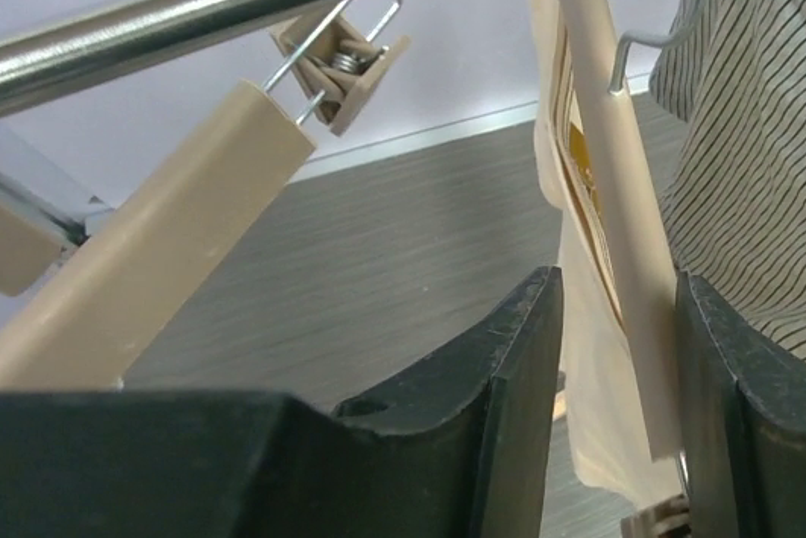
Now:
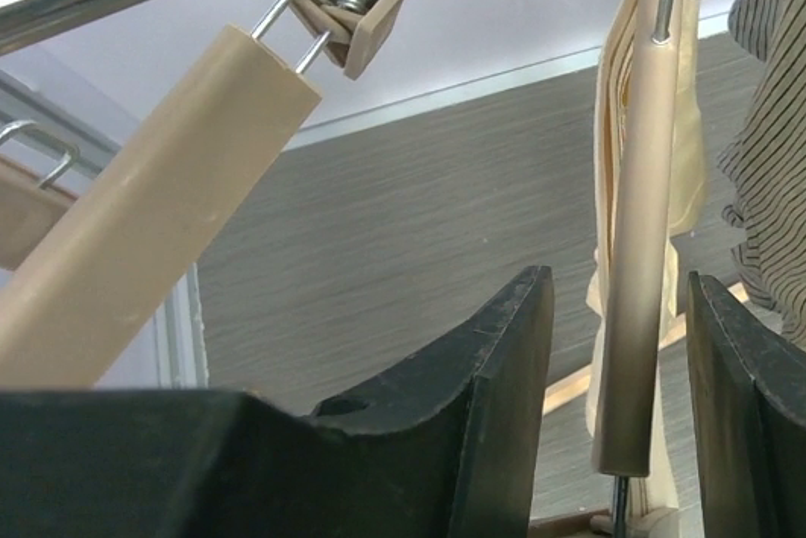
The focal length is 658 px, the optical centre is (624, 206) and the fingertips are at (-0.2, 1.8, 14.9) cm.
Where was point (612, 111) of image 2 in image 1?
[563, 155]
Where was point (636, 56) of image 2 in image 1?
[592, 106]
